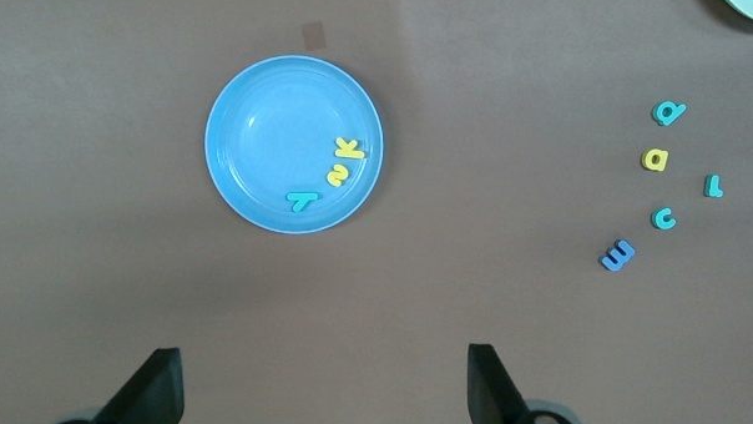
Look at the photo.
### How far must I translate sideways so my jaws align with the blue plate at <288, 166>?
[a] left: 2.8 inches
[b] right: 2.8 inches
[a]

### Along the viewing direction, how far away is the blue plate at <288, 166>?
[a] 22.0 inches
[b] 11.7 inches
[a]

